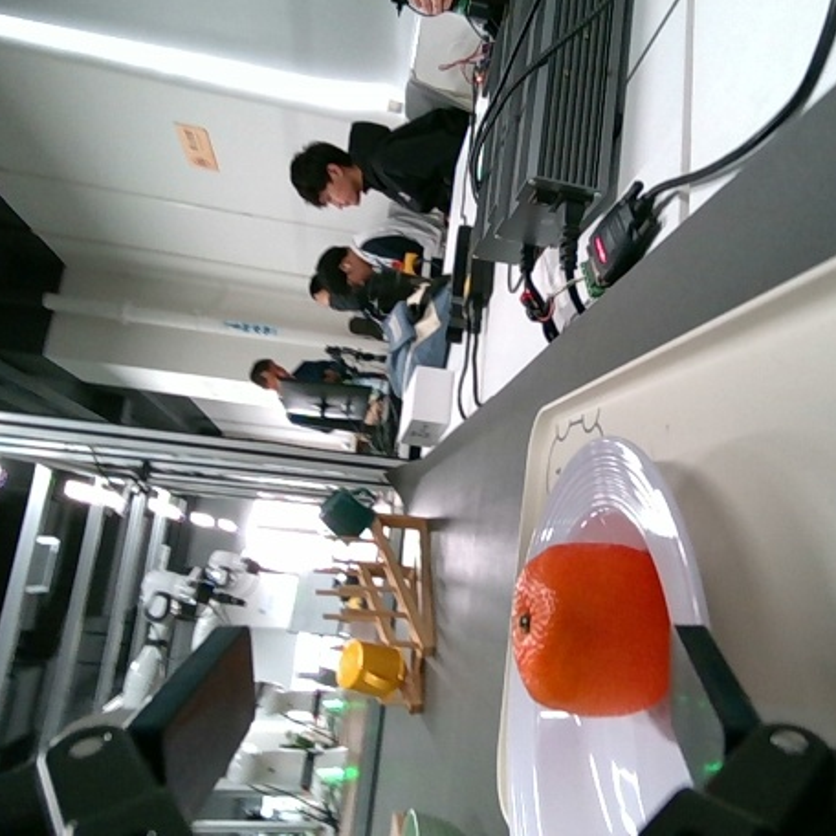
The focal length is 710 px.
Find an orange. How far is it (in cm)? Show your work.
Position in the image: (589, 620)
Opposite edges: (591, 543), (591, 715)
Apparent span = 715 - 543 = 172 px
Physical span ≈ 6.6 cm
Distance from the camera = focal length · physical span / apparent span = 710 · 6.6 / 172 = 27.2 cm
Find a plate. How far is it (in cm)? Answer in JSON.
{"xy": [589, 776], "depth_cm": 34.8}
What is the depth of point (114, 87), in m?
3.343
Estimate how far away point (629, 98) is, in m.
0.477
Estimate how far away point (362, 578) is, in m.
1.163
